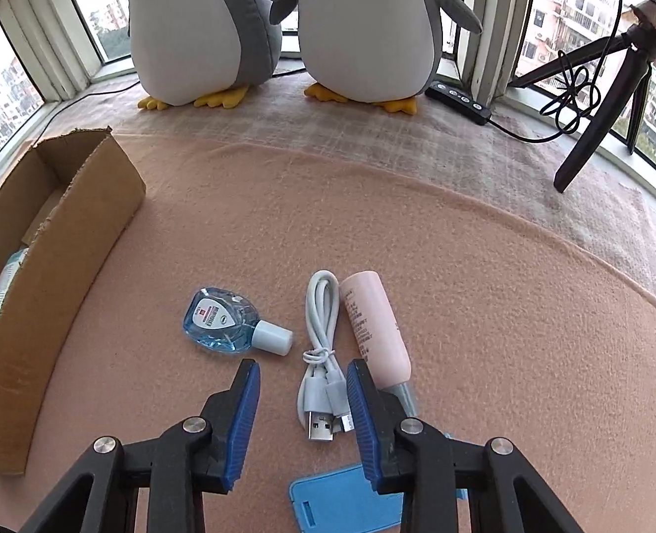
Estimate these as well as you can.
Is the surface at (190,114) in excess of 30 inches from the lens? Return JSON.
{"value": false}
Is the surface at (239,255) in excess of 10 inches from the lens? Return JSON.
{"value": false}
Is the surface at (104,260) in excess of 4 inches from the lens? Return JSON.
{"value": true}
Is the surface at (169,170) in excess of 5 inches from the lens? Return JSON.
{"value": true}
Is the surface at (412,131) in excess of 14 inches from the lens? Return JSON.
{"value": false}
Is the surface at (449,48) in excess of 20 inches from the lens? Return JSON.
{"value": false}
